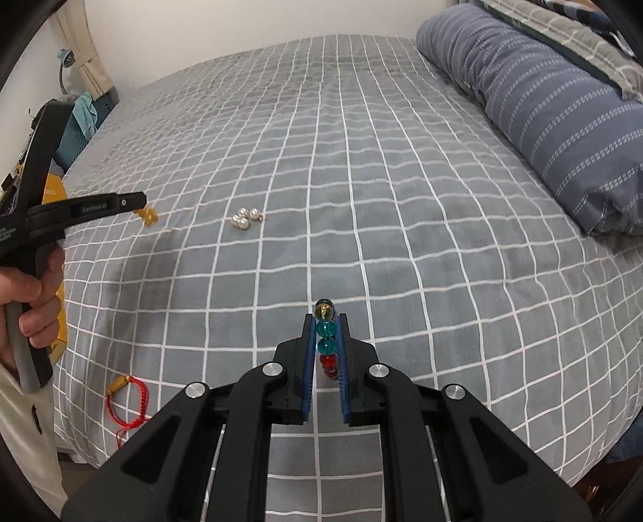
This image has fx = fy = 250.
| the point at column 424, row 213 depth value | 0.25 meters |
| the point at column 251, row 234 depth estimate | 0.25 meters |
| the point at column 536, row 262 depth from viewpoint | 0.20 meters |
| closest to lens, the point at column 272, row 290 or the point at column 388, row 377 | the point at column 388, row 377 |
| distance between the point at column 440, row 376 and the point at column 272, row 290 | 0.16 meters |
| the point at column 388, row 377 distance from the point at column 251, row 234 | 0.22 meters |
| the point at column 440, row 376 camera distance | 0.17 meters |
